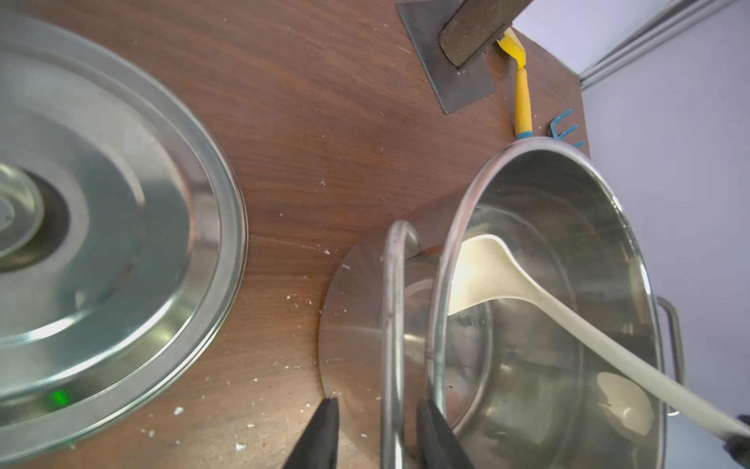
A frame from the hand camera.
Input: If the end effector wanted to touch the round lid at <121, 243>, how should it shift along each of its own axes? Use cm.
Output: Move the gripper 18.2 centimetres to the left, 0.5 centimetres up and 10.7 centimetres forward.
